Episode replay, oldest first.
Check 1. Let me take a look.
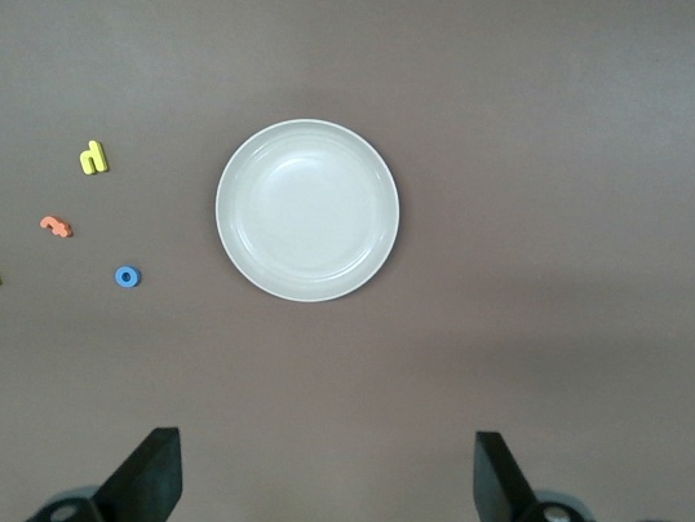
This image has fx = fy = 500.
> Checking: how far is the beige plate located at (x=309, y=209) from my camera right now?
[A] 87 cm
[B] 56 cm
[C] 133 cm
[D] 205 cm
B
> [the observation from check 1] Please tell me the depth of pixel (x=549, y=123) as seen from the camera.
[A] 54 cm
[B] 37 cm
A
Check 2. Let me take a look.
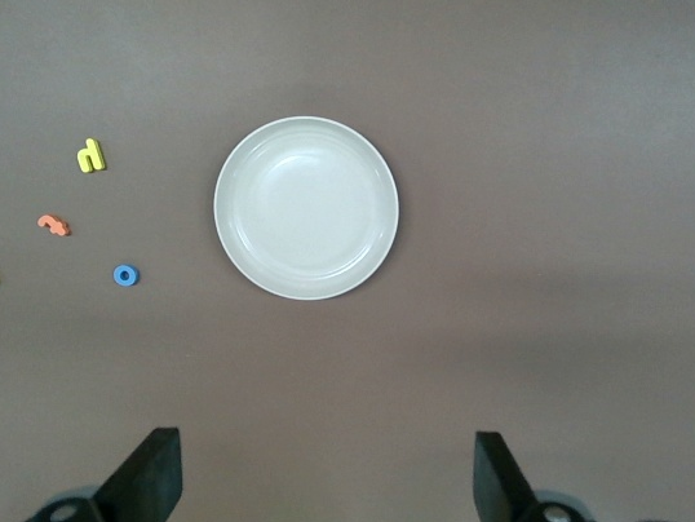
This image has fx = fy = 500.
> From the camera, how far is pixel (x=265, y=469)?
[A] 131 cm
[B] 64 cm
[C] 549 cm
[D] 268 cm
B
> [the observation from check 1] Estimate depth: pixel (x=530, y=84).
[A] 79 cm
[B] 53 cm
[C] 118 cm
B
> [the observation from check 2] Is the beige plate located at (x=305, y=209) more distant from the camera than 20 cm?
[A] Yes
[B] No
A
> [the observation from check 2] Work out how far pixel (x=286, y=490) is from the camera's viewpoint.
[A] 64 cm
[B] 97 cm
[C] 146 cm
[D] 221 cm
A
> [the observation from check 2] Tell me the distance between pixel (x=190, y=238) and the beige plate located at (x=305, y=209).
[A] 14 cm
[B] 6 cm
A
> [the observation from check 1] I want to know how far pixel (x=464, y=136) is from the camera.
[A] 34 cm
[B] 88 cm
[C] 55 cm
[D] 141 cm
C
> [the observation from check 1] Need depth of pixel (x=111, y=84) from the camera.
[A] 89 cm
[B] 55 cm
B
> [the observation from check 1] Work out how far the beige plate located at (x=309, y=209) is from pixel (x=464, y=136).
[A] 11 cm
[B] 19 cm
B
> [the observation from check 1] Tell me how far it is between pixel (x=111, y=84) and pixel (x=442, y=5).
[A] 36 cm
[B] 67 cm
A
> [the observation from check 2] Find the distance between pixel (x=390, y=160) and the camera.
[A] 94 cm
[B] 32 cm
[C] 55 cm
C
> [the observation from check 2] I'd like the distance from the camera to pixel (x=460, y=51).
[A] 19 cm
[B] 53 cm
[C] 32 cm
B
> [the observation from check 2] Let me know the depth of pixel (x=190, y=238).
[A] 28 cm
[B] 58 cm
B
